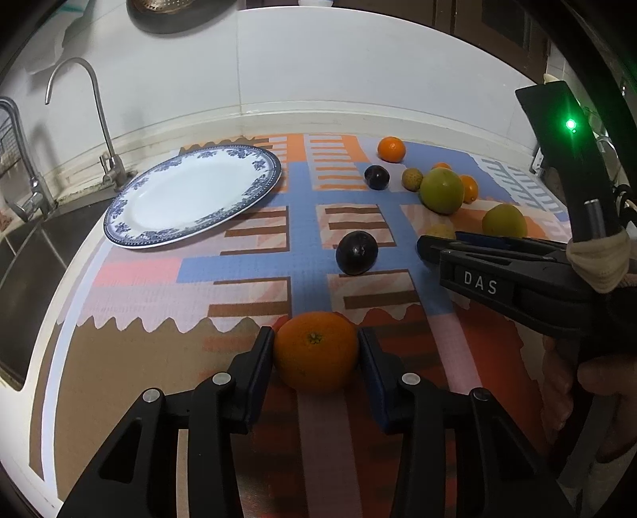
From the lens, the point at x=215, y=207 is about 8 in away.
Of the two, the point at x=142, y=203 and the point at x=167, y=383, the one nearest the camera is the point at x=167, y=383.
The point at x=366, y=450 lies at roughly 4 in from the camera.
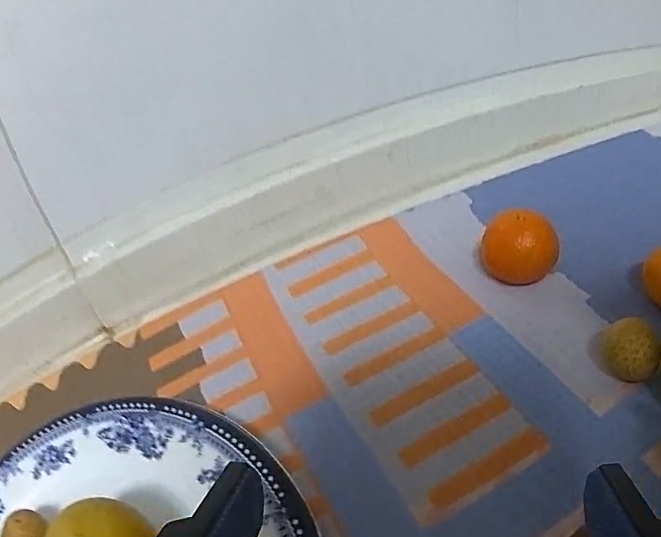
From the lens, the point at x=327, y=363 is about 10 in away.
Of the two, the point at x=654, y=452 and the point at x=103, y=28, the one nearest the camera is the point at x=654, y=452.
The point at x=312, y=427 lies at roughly 8 in from the camera.
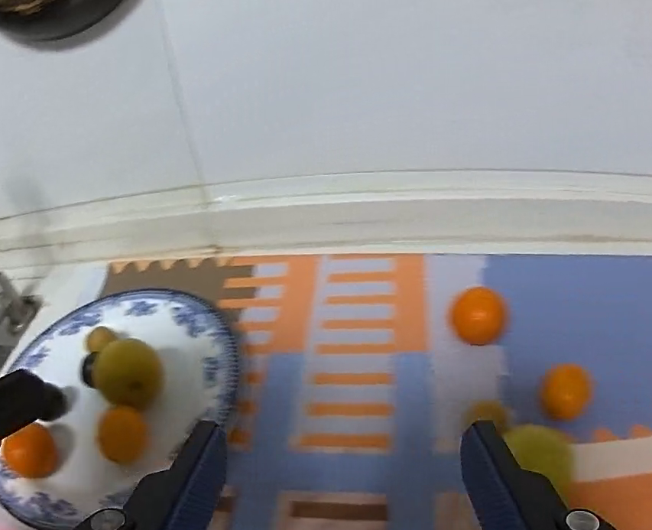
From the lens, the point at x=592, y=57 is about 12 in away.
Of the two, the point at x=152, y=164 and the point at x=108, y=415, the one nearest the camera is the point at x=108, y=415.
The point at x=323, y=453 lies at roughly 10 in from the camera.
